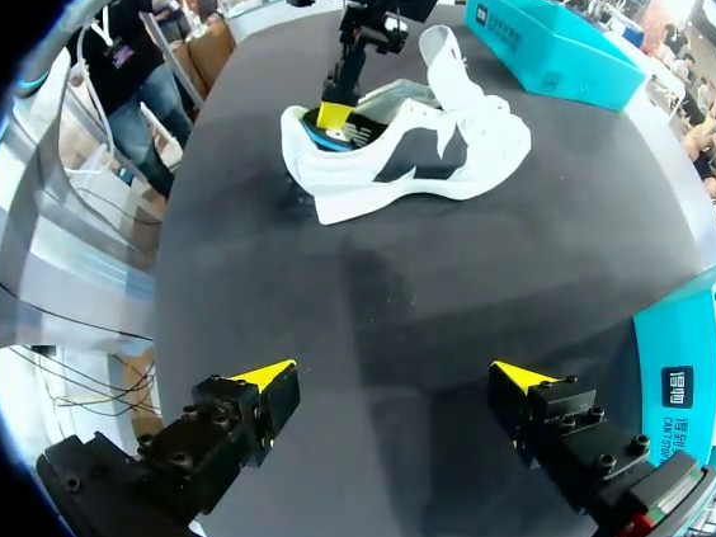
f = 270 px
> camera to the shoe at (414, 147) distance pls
Estimated at 12.3 in.
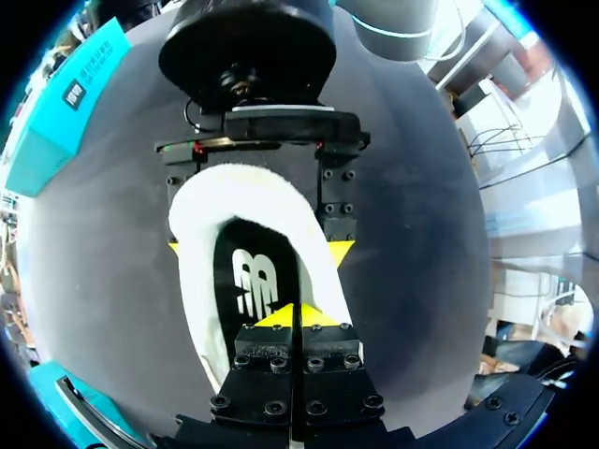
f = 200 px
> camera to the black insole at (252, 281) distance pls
Estimated at 5.0 in.
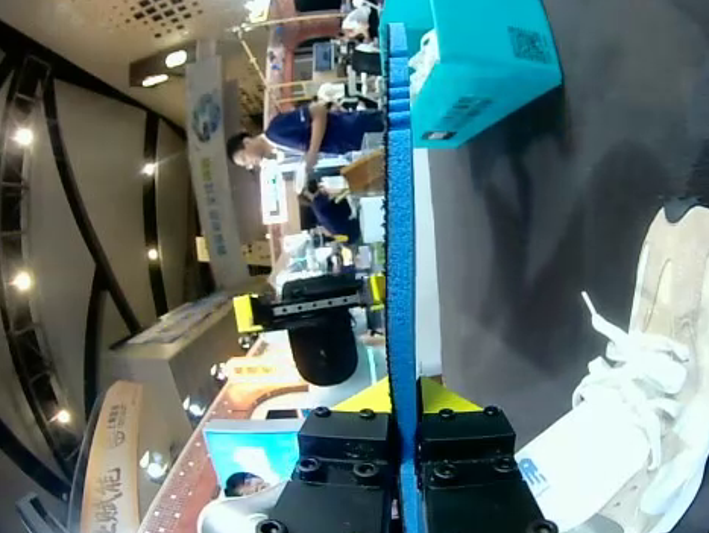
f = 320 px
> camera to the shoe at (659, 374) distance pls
Estimated at 3.7 in.
